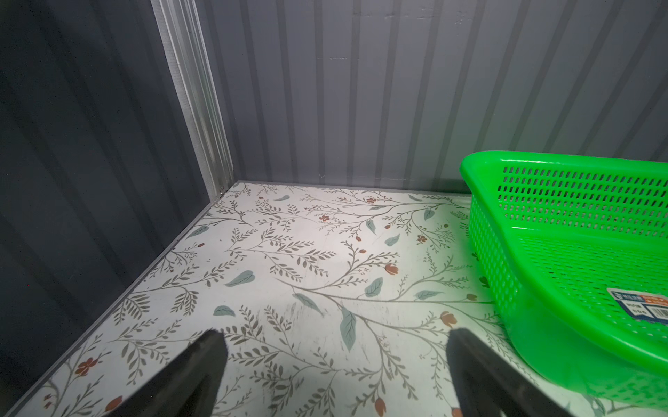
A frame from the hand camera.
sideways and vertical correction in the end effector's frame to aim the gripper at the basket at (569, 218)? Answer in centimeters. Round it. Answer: Shift 31 cm to the right and 6 cm down.
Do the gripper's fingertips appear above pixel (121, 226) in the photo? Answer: No.
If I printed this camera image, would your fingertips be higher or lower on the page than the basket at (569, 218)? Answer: The fingertips are lower in the camera image.
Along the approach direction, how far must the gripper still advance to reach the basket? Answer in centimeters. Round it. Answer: Approximately 21 cm.
